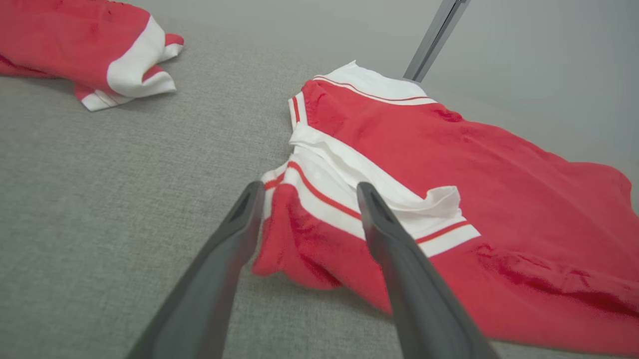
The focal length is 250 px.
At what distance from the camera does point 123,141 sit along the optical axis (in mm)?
169

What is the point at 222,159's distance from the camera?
0.178m

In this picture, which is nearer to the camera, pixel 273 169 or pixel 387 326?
pixel 387 326

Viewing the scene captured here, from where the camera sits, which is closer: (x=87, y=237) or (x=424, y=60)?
(x=87, y=237)

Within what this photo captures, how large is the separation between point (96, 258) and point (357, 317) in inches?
5.69

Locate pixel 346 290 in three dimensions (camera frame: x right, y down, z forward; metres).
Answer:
(0.016, 0.069, 0.143)

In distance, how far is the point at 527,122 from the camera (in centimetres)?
41.0

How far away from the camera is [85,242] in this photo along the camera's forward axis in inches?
4.96

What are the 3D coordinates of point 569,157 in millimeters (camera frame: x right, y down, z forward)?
(366, -24, 342)

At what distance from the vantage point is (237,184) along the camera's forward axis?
16.8 cm

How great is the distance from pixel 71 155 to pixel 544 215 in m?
0.386

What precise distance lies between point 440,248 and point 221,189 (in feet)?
0.497

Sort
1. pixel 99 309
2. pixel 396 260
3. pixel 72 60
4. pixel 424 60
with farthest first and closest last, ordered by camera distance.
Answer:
pixel 424 60 → pixel 72 60 → pixel 99 309 → pixel 396 260

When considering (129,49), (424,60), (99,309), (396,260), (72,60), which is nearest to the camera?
(396,260)

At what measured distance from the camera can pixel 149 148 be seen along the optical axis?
169mm

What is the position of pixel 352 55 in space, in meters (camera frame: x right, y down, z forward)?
(0.086, -0.319, 0.647)

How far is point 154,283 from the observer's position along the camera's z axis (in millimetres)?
123

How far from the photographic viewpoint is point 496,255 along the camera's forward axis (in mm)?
168

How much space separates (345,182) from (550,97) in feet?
2.859

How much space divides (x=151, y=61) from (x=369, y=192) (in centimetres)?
21.5

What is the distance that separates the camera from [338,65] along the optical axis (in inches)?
14.12

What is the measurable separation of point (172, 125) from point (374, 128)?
17.6 centimetres

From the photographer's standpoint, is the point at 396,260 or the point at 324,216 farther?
the point at 324,216
